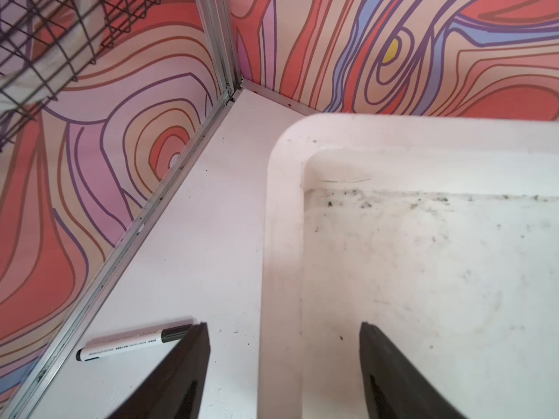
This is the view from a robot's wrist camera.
Which has the larger depth value, the surface at (122,99) or the surface at (505,269)?
Answer: The surface at (122,99)
Camera-wise, the surface at (174,403) or the surface at (96,153), which is closer?
Answer: The surface at (174,403)
Now determine: the surface at (383,218) or the surface at (155,335), which is farther from the camera?
Answer: The surface at (155,335)
What's the camera depth reading for the surface at (130,335)?
Answer: 32.1 centimeters
Give me the direct distance from the surface at (174,403) to the surface at (383,218).
Answer: 10.9 centimeters
How long would a straight line from the surface at (96,153) to the surface at (505,269) be?
Answer: 40.5 centimeters
